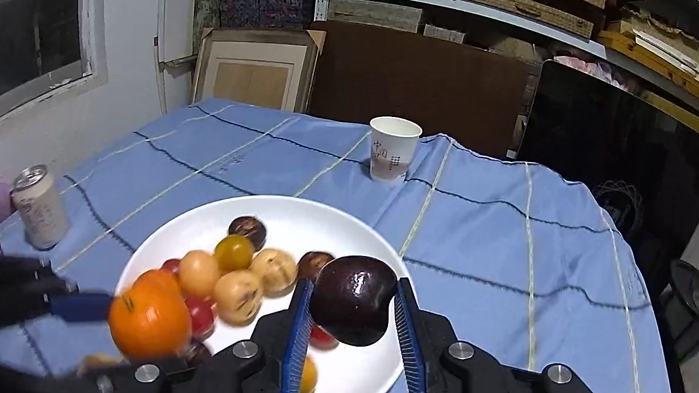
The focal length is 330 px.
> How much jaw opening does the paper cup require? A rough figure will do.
It measures about 6 cm.
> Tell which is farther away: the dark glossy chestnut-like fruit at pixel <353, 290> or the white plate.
I'd go with the white plate.
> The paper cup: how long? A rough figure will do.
9 cm.
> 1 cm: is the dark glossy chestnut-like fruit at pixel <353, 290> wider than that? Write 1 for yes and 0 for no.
1
